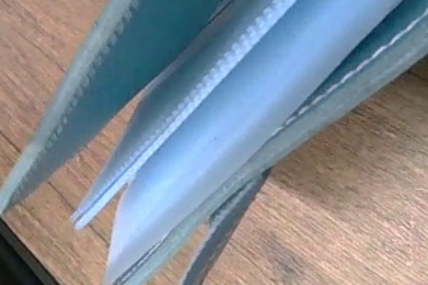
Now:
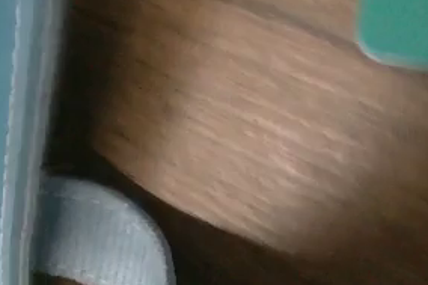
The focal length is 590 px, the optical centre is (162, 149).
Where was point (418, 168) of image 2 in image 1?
out of view
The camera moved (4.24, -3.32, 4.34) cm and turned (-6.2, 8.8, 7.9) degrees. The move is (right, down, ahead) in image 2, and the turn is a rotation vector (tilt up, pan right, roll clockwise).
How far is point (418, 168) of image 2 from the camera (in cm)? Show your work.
Same point in image 1: out of view, so can't triangulate
Depth: about 6.4 cm
